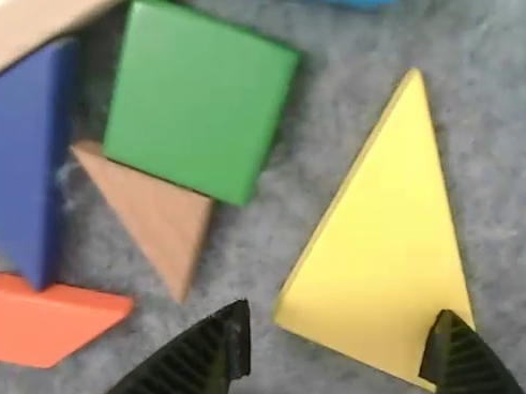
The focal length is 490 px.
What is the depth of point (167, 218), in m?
0.125
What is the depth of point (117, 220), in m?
0.132
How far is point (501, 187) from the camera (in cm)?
12.3
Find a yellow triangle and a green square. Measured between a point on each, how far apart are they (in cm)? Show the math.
Yellow triangle: at (386, 241), depth ~ 12.7 cm
Green square: at (198, 95), depth ~ 10.7 cm
Difference across the image ~ 5.6 cm
Depth difference = 12.7 - 10.7 = 2.0 cm
Straight-line distance = sqrt(difference across the image**2 + depth difference**2) = sqrt(5.6**2 + 2.0**2) = 5.9 cm
